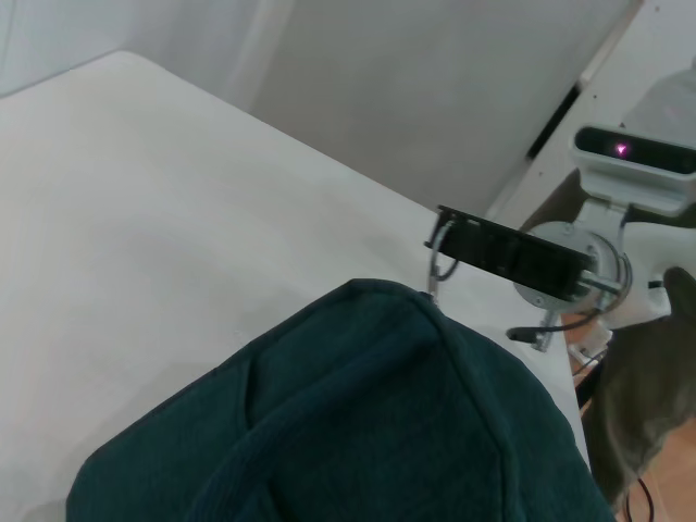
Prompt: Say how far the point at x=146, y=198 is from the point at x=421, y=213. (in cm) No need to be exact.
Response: 35

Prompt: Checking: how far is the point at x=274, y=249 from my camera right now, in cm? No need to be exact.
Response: 60

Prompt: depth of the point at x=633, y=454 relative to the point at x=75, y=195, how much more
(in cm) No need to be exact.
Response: 53

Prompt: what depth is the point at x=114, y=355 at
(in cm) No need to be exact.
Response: 42

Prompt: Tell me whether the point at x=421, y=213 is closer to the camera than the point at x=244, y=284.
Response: nope

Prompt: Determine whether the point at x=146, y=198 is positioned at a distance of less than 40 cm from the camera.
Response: nope

